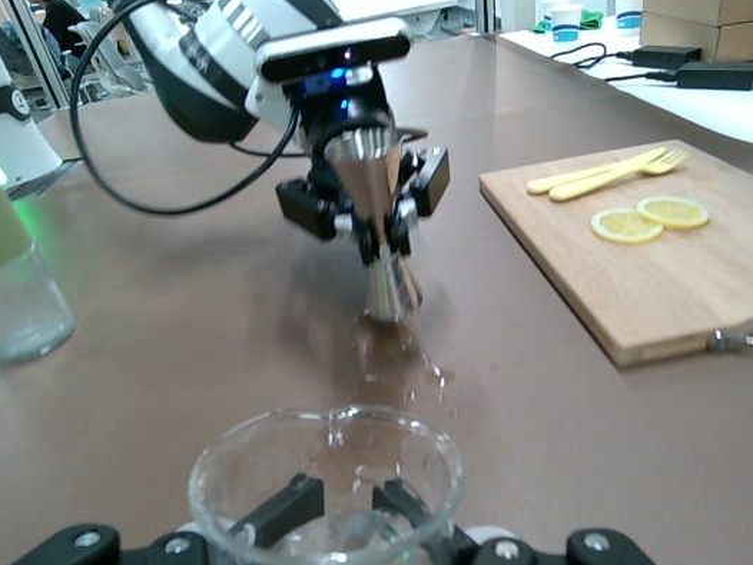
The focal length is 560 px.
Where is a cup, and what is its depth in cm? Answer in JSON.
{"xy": [566, 15], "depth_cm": 122.0}
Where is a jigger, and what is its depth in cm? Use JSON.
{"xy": [362, 156], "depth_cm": 31.2}
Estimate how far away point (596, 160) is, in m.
0.613
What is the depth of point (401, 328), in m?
0.430
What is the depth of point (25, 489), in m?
0.342
